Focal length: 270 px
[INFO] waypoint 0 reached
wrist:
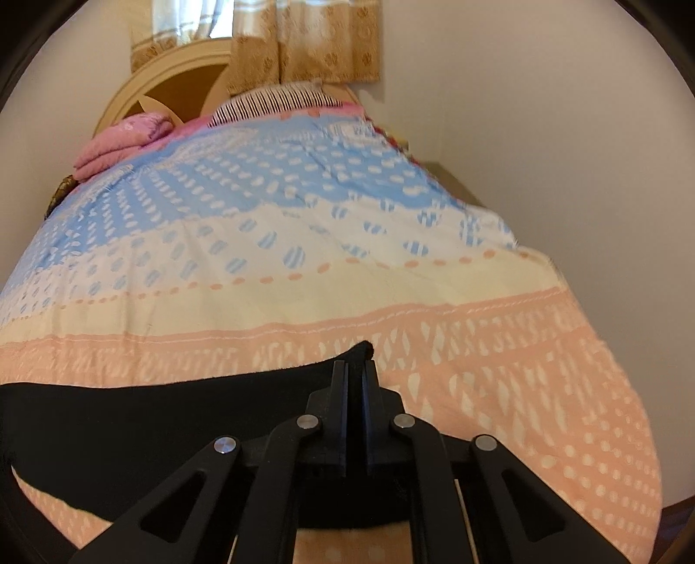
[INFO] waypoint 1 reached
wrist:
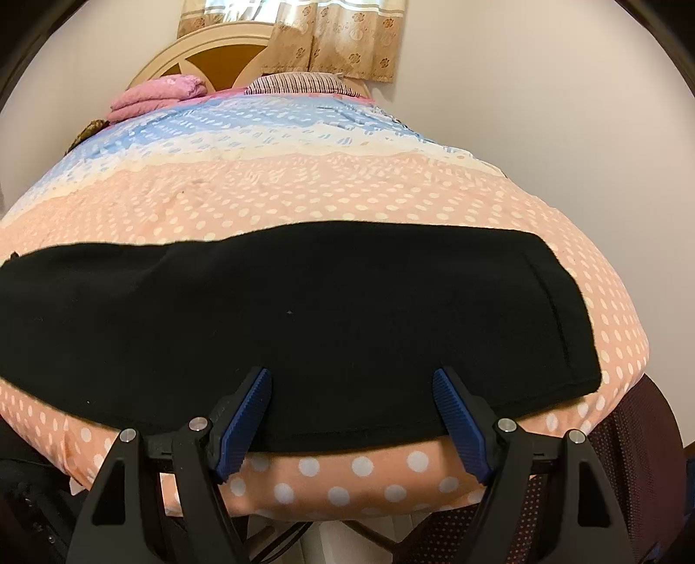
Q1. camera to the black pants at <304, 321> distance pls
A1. About 13.0 cm.

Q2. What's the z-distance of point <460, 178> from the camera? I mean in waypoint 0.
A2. About 148.3 cm.

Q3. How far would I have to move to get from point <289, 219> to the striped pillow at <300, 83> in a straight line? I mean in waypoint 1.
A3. About 152.2 cm.

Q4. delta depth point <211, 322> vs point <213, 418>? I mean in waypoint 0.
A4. About 9.4 cm.

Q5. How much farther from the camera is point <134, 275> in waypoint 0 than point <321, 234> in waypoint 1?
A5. 15.8 cm.

